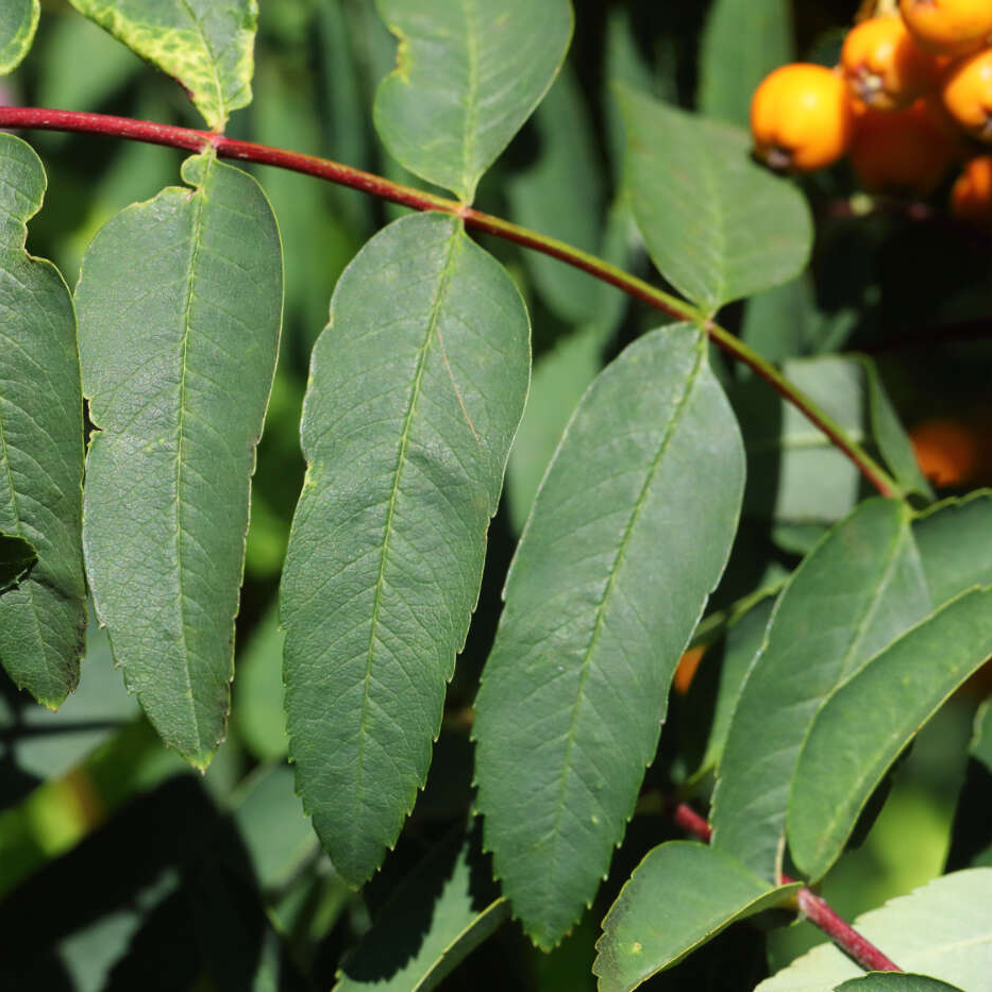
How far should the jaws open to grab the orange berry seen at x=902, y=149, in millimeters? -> 9 mm.
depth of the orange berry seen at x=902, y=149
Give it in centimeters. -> 19.3 cm.
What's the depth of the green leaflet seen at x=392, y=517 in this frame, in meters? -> 0.155 m.
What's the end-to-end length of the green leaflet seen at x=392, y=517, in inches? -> 2.2 in.
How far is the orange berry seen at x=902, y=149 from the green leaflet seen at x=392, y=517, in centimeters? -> 7.5 cm.
